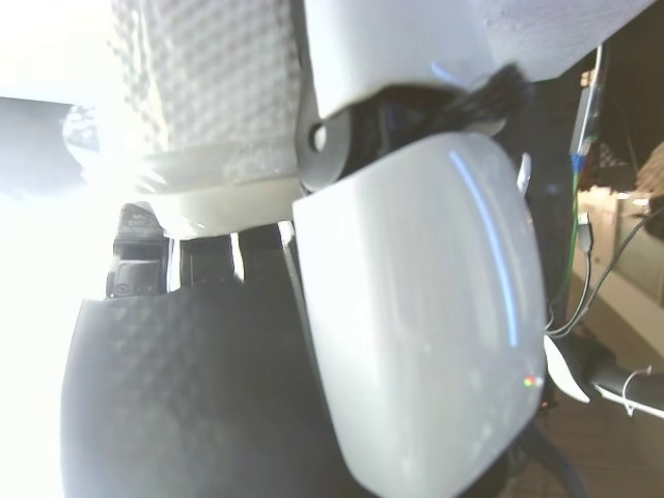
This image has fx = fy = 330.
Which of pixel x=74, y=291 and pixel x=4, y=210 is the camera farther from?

pixel x=74, y=291

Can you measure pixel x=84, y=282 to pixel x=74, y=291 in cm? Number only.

1.6

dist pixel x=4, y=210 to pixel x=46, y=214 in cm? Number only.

4.2

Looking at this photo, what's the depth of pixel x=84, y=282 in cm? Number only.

43.2

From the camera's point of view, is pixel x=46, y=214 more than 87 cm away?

No.

